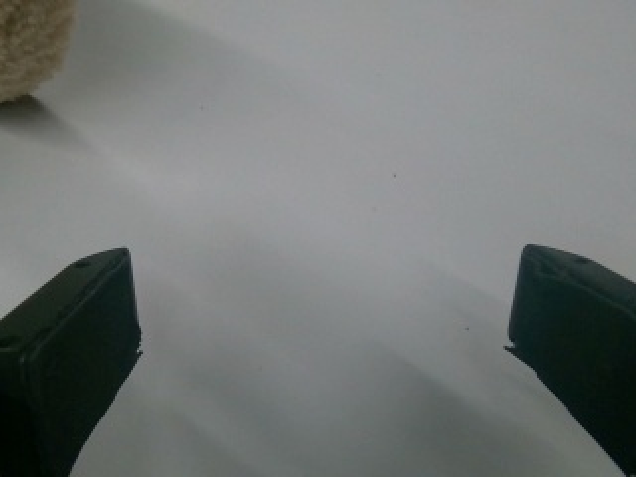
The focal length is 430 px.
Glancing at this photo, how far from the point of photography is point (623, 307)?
0.069 meters

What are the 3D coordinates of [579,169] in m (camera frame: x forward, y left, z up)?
(0.184, -0.106, 0.028)

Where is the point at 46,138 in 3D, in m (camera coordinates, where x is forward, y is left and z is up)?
(0.148, 0.098, 0.036)

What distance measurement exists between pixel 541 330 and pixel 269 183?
0.321ft

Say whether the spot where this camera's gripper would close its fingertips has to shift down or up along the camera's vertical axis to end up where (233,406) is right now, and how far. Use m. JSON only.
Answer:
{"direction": "down", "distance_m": 0.037}

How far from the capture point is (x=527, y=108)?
0.202 m

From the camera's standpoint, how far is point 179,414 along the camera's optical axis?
0.107 m

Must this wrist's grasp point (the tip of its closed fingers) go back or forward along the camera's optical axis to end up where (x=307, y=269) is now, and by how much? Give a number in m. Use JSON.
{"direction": "forward", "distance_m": 0.024}

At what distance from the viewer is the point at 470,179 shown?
17.0cm

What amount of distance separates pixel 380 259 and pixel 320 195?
0.031m

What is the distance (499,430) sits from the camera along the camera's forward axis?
0.391 feet

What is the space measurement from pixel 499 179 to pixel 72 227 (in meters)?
0.155

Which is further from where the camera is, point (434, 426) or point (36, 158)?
point (36, 158)

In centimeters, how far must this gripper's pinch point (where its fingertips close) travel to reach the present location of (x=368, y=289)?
3.0

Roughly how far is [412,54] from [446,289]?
0.126m

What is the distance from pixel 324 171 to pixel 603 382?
0.109 meters

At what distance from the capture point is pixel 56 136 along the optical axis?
0.490 ft

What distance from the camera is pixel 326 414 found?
0.373 feet

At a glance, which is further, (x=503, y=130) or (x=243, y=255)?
(x=503, y=130)

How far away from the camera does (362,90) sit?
19.0 cm

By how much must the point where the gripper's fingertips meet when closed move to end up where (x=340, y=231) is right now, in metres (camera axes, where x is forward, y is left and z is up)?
(0.034, -0.007, 0.009)

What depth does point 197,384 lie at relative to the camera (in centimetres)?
11.2

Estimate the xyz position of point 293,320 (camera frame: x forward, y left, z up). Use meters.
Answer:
(0.126, 0.007, -0.024)

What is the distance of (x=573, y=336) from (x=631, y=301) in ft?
0.037

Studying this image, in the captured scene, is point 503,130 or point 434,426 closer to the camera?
point 434,426

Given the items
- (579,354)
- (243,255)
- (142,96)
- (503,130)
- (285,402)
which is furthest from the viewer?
(503,130)

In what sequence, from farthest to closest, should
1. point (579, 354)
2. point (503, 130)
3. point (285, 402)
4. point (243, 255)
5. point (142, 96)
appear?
1. point (503, 130)
2. point (142, 96)
3. point (243, 255)
4. point (285, 402)
5. point (579, 354)
